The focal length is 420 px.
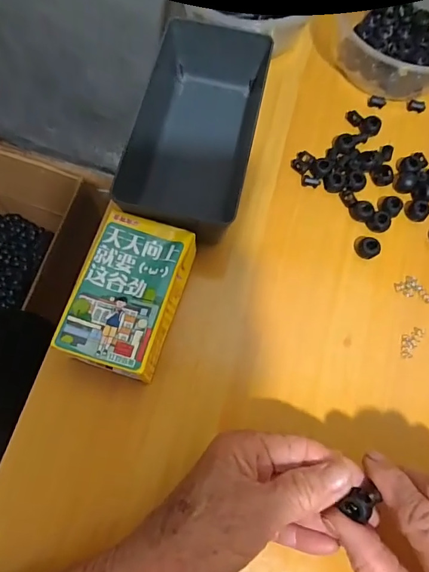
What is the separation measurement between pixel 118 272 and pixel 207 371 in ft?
0.31

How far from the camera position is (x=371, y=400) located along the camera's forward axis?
11.97 inches

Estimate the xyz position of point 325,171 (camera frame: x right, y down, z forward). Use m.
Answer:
(0.095, -0.098, 0.356)

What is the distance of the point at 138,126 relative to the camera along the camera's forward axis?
1.031 feet

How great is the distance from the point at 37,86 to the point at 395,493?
31.75 inches

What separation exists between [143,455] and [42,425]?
7.2cm

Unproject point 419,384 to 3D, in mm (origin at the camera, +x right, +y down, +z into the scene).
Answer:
(153, 73, 310)

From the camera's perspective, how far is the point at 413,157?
14.41 inches

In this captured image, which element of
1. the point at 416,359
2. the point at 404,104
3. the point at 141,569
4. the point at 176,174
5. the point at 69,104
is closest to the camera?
the point at 141,569

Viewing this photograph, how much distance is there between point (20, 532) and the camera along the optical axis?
0.863 ft

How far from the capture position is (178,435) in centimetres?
29.0

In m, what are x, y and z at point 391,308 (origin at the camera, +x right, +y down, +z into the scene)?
(0.139, 0.018, 0.328)

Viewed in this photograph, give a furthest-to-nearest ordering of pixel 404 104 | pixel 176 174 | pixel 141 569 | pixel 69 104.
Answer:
1. pixel 69 104
2. pixel 404 104
3. pixel 176 174
4. pixel 141 569

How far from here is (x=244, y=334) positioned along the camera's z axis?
316 millimetres

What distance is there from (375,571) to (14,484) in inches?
8.75

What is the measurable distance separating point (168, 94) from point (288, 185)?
13.6 centimetres

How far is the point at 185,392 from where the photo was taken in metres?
0.30

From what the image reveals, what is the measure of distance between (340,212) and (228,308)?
0.422 feet

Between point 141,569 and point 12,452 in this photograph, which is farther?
point 12,452

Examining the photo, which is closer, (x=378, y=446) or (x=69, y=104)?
(x=378, y=446)

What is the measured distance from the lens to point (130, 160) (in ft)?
1.02

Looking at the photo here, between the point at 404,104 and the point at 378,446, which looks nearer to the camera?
the point at 378,446

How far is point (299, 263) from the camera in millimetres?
337
